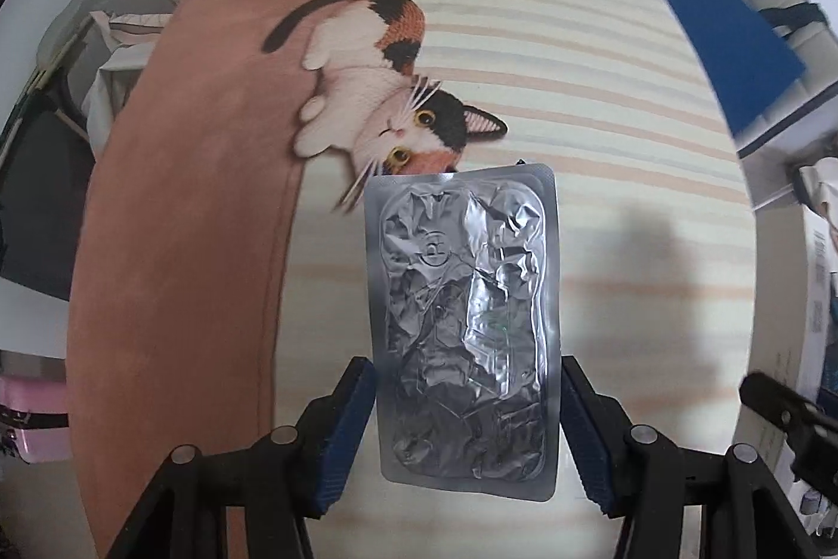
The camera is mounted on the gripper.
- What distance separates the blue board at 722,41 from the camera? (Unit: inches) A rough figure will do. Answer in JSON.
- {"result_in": 21}
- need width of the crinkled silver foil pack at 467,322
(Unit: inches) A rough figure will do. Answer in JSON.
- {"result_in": 2}
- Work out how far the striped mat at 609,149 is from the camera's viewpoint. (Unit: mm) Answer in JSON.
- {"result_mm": 306}
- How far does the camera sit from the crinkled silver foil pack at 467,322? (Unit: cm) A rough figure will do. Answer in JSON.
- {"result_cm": 10}
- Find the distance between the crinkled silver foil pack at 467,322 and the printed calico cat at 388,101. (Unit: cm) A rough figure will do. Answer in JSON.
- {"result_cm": 27}
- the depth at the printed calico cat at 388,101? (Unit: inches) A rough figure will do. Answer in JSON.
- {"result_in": 12}
